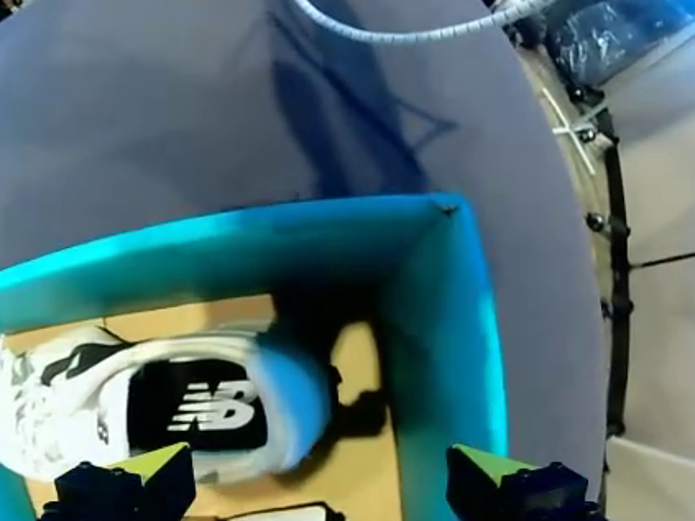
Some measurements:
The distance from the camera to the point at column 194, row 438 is 16.8 cm.
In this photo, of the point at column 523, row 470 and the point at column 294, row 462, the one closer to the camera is the point at column 523, row 470.
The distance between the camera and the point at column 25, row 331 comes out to 19.7 cm.
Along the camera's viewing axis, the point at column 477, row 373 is 11.7 cm out.
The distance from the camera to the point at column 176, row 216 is 24.9 cm.
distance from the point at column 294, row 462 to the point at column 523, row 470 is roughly 8.1 cm
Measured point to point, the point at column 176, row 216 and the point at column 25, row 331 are 17.3 cm apart.
